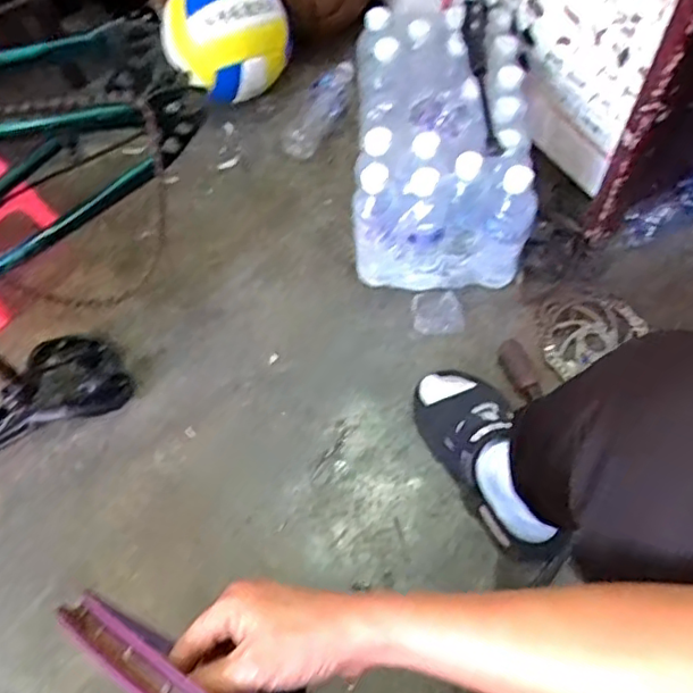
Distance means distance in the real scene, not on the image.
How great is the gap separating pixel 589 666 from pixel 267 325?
73.5cm

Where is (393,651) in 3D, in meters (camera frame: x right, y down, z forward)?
(0.028, 0.184, 0.412)

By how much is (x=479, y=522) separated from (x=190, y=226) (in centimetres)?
63.1

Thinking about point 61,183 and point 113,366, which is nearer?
point 113,366

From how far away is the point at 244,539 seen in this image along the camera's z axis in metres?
0.868

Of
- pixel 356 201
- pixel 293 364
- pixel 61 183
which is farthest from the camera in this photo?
pixel 61 183

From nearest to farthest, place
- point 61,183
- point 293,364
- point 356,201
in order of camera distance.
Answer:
point 356,201 < point 293,364 < point 61,183

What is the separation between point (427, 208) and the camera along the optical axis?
34.38 inches

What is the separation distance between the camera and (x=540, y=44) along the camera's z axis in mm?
1010

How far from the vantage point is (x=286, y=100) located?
1.225 meters

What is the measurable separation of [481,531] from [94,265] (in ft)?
2.206

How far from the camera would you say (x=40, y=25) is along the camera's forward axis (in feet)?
3.937

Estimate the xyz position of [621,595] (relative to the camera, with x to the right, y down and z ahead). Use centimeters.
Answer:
(14.8, 13.4, 36.8)

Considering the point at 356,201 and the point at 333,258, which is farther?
the point at 333,258

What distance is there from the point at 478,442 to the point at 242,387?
1.173 feet

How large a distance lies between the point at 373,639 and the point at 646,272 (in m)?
0.801

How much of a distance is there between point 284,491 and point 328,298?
11.54 inches

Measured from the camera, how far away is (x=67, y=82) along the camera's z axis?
3.692ft

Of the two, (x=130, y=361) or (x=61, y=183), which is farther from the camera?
(x=61, y=183)

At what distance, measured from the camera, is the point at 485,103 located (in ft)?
3.075

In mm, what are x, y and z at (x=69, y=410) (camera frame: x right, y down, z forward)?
(-369, 86, 923)

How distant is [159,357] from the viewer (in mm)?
1002

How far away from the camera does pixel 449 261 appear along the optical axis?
1010mm
